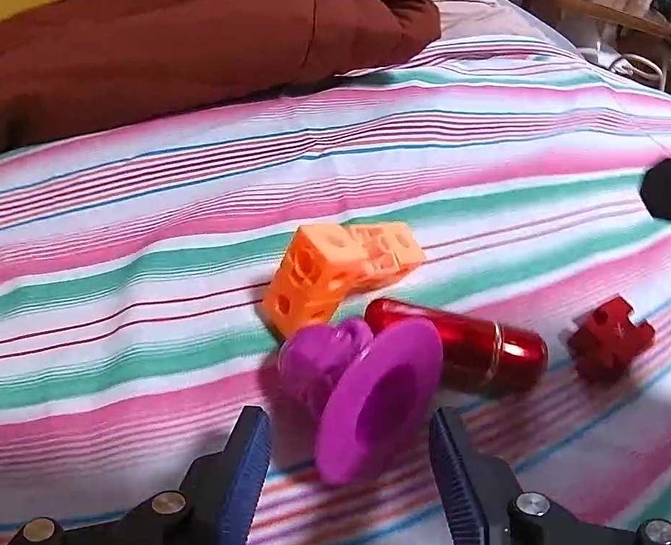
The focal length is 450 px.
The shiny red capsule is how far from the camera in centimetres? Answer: 15.2 centimeters
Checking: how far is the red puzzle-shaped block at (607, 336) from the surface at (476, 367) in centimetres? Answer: 7.3 centimeters
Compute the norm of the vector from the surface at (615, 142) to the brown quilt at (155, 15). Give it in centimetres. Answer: 35.0 centimeters
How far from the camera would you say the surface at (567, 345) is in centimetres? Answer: 18.2 centimeters
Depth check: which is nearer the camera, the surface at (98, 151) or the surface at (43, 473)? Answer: the surface at (43, 473)
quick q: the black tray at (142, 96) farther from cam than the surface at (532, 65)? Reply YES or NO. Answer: I can't answer that: there isn't a black tray in the photo.
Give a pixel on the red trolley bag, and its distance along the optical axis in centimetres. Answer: I don't see a red trolley bag.
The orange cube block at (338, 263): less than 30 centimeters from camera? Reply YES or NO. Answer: YES
